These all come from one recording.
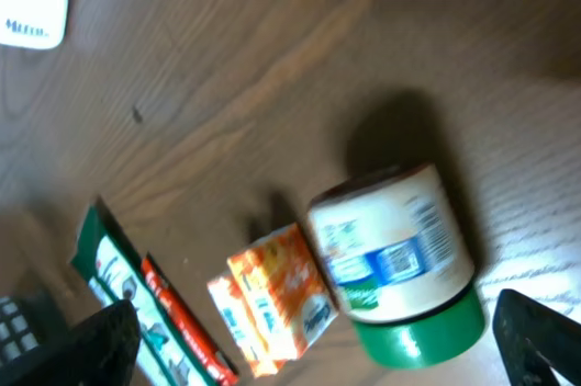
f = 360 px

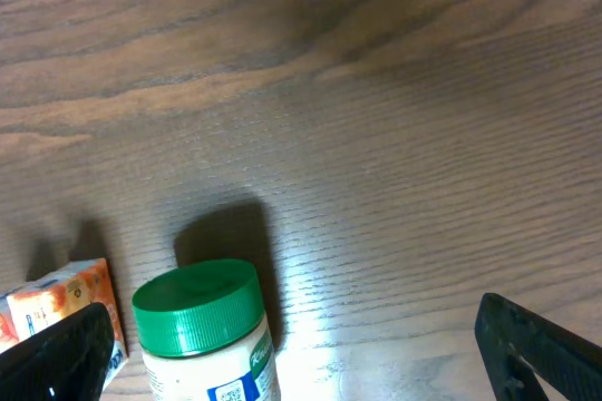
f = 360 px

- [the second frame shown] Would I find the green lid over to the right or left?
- Left.
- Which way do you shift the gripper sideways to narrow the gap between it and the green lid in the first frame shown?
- Right.
